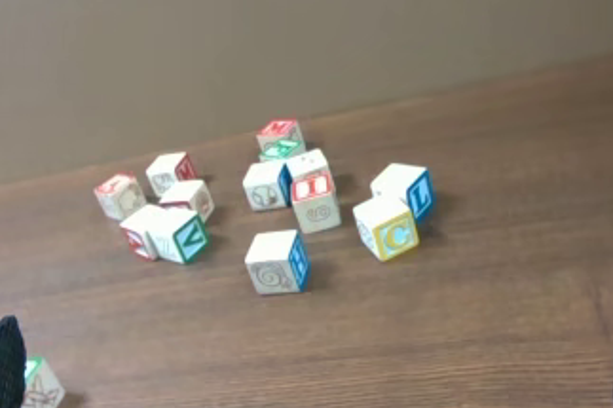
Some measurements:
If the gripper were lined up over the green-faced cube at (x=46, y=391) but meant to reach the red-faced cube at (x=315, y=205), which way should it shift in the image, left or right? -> Right
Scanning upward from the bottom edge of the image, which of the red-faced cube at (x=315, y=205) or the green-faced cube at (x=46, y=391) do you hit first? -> The green-faced cube
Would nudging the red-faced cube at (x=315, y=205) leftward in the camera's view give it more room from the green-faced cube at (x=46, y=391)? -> No
